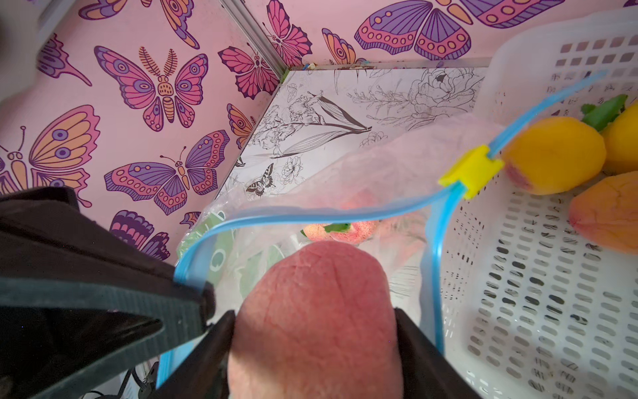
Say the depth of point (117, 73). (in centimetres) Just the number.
45.7

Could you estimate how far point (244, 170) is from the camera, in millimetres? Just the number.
577

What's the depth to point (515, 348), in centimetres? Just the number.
22.1

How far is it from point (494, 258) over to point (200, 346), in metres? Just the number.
0.302

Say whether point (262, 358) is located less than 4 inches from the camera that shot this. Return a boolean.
true

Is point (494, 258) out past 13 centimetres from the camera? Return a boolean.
true

